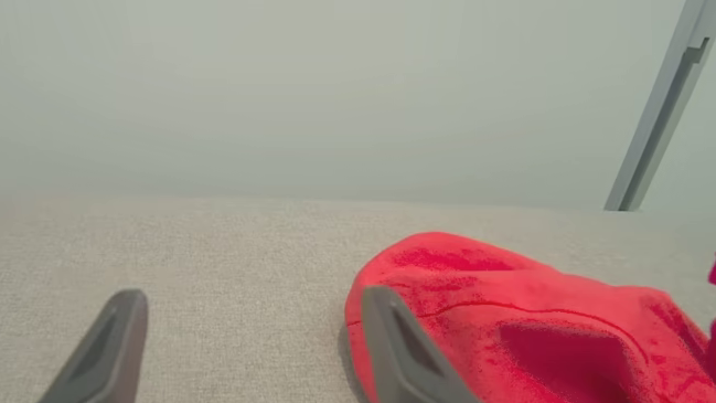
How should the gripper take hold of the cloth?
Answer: Pinch a raised fold gently.
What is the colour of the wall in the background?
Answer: The wall is a pale greenish grey.
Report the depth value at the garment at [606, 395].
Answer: about 8.7 inches
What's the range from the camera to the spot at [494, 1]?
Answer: about 29.9 inches
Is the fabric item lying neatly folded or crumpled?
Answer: Crumpled.
